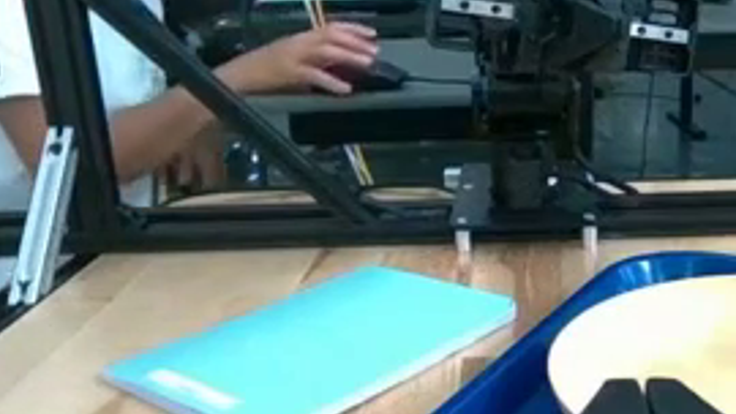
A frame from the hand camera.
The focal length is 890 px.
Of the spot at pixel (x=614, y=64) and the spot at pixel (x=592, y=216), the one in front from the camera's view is the spot at pixel (x=614, y=64).
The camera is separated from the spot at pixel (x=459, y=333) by 56.1 cm.
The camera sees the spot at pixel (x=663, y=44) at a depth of 57.4 cm.
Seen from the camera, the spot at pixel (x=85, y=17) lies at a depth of 75.5 cm.
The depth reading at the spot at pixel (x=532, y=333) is 50.6 cm.
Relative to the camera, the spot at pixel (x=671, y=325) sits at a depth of 50.3 cm.
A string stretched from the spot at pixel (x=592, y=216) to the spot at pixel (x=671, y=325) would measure 22.3 cm.
